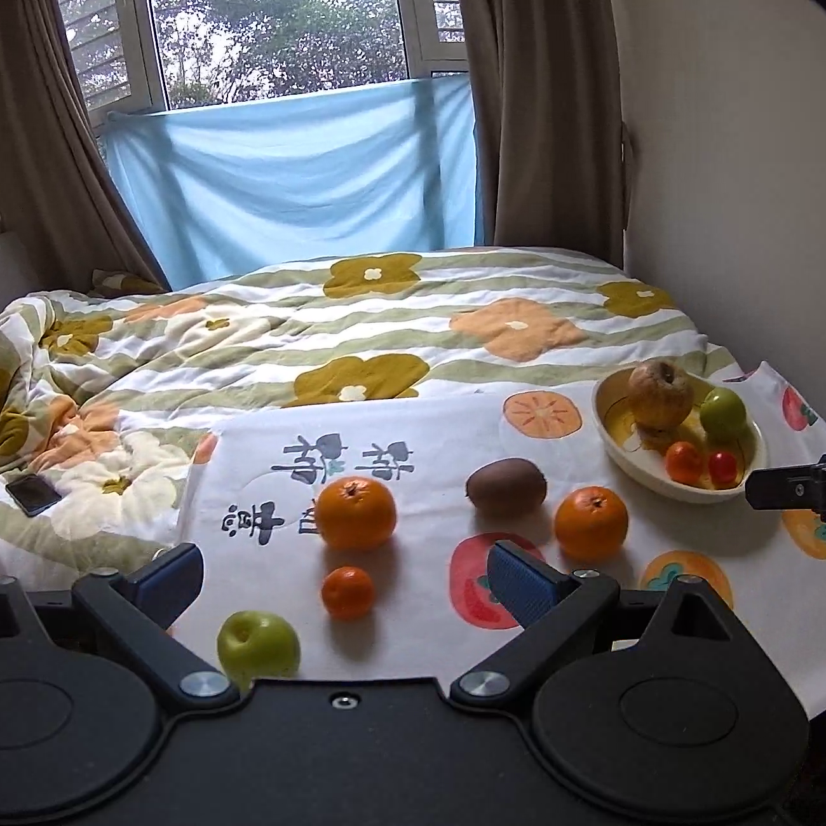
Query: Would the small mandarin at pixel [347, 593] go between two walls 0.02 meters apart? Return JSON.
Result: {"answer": false}
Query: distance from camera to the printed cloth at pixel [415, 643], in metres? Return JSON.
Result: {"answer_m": 0.294}
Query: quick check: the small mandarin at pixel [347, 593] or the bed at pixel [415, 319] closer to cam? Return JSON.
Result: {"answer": "small mandarin"}
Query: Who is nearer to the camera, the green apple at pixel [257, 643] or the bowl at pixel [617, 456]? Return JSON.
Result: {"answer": "green apple"}
